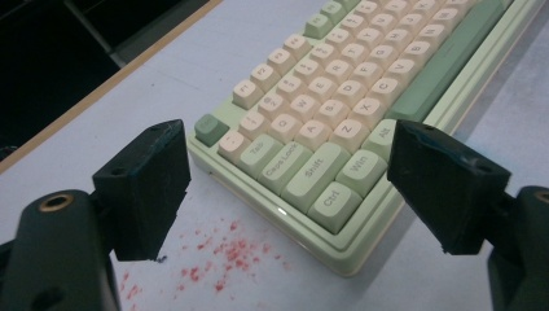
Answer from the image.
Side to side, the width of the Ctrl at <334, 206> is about 1.6 centimetres.
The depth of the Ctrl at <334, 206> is 13.2 centimetres.
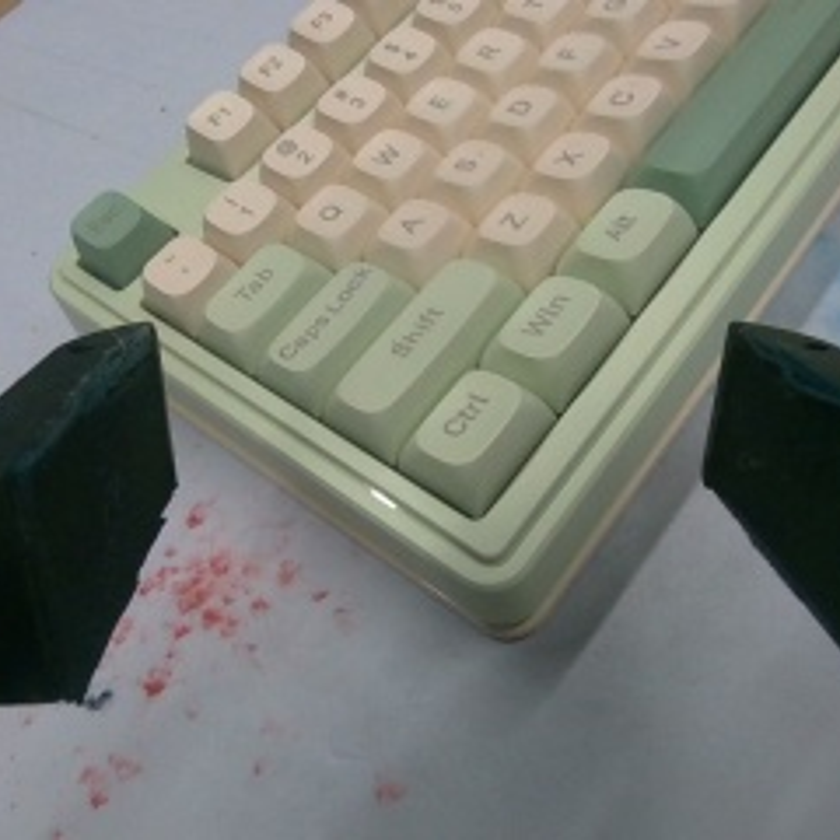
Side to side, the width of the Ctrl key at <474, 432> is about 2.2 centimetres.
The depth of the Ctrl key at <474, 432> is 12.3 centimetres.
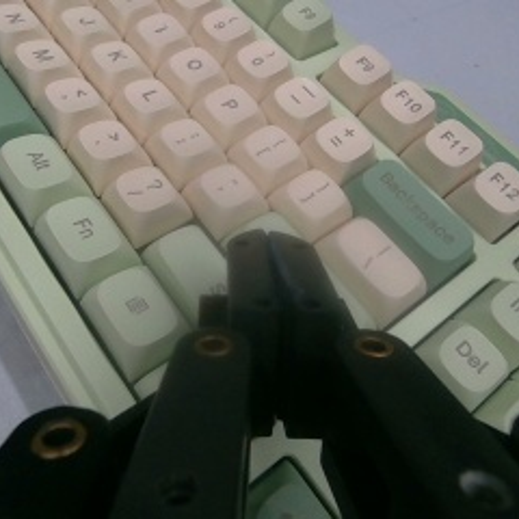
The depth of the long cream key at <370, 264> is 11.6 centimetres.
